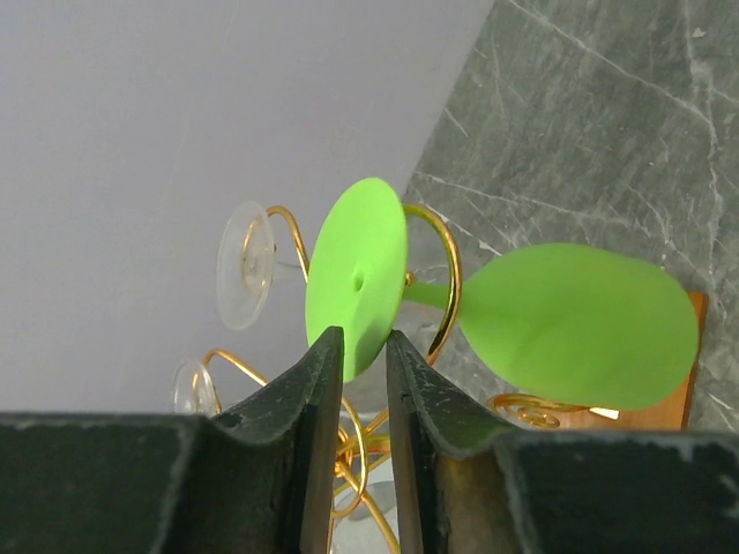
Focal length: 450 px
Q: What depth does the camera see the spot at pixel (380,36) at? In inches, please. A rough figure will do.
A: 20in
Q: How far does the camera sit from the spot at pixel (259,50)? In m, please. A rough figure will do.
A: 0.45m
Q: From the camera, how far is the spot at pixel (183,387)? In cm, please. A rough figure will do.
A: 30cm
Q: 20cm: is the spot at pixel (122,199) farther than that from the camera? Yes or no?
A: yes
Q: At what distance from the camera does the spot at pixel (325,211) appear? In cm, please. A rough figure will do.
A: 60cm
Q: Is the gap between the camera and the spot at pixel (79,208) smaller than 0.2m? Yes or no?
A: no
